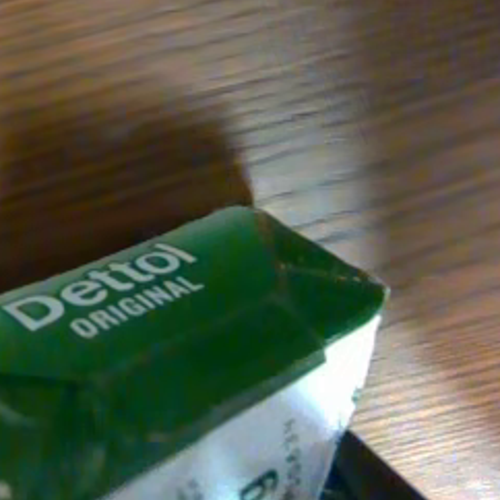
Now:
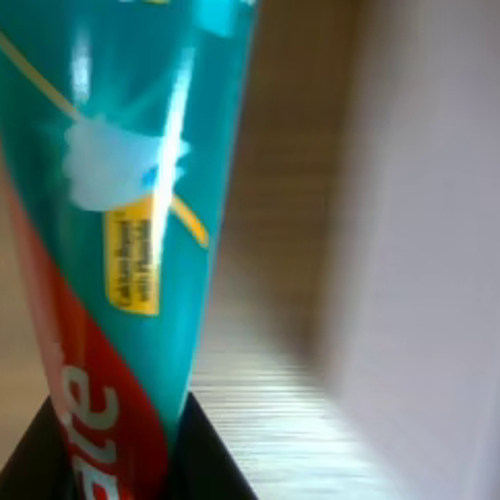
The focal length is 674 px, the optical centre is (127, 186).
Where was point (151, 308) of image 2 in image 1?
moved
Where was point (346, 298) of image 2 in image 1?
out of view
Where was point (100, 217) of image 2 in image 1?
moved
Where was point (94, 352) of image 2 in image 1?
moved
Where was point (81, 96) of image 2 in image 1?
moved
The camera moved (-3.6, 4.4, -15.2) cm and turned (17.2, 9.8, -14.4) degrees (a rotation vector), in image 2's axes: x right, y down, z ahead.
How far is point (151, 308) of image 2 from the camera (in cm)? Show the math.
Same point in image 1: it moved, so can't triangulate
Depth ≈ 6.2 cm
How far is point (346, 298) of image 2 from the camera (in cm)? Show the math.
Same point in image 1: out of view, so can't triangulate
Depth ≈ 26.1 cm
